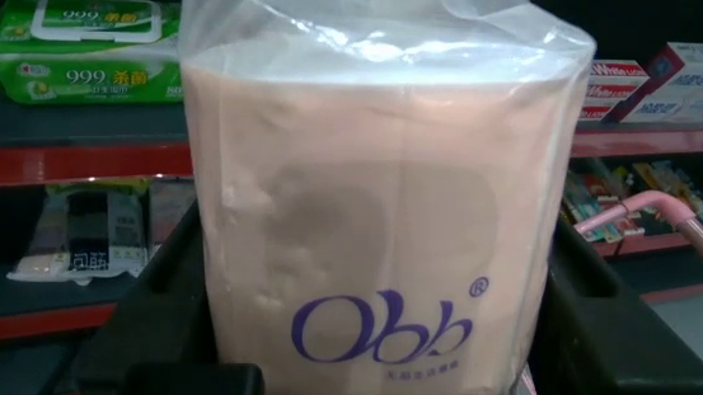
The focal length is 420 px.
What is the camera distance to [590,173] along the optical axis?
129.4 centimetres

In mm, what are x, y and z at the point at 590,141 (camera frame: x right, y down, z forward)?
(361, -85, 642)

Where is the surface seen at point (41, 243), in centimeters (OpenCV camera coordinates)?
(-56.2, 8.3, 72.2)

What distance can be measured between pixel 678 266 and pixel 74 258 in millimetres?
1894

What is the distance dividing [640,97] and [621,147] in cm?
8.0

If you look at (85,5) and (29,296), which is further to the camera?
(29,296)

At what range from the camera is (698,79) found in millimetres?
642

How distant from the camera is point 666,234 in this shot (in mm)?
1151

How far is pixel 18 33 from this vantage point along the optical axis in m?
0.380

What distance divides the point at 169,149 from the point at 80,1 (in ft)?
0.603

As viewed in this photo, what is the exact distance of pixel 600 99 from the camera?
2.009ft

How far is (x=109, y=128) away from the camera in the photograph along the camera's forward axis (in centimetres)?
42.4

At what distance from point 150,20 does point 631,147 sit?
71.7 cm

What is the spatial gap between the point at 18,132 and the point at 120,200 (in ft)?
1.345

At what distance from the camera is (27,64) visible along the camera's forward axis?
384 mm

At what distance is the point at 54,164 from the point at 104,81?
3.93 inches

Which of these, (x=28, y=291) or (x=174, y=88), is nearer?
(x=174, y=88)

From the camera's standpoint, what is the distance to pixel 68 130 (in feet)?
1.352

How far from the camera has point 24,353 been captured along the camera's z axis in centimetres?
98.2

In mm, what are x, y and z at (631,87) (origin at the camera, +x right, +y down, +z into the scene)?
(399, -159, 607)

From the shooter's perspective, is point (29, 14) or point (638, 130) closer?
point (29, 14)
